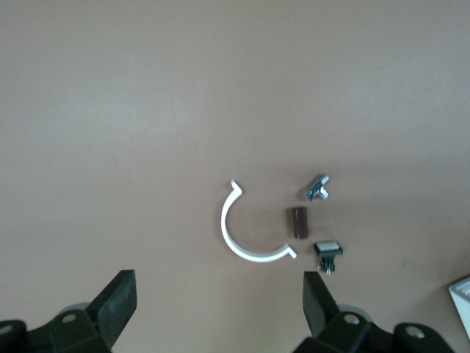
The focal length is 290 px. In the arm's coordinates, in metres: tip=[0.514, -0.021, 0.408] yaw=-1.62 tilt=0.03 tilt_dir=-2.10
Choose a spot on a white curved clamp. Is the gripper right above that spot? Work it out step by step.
White curved clamp: at (252, 257)
Where the gripper would land: (227, 190)
Gap right in the image: about 0.049 m
Gap up in the image: about -0.136 m
Image right, in the arm's axes = (cos(yaw), sin(yaw)) = (cos(-1.62), sin(-1.62)) = (-0.049, -0.999)
Image up, in the arm's axes = (-sin(yaw), cos(yaw)) = (0.999, -0.049)
Move = gap right * image right + gap up * image up = 0.049 * (-0.049, -0.999) + (-0.136) * (0.999, -0.049) = (-0.138, -0.042) m
Goal = tip + move = (0.514, -0.021) + (-0.138, -0.042) = (0.376, -0.063) m
Distance to move = sqrt((-0.138)^2 + (-0.042)^2) = 0.144 m
Lined up (within 0.02 m)? 0.144 >= 0.02, so no
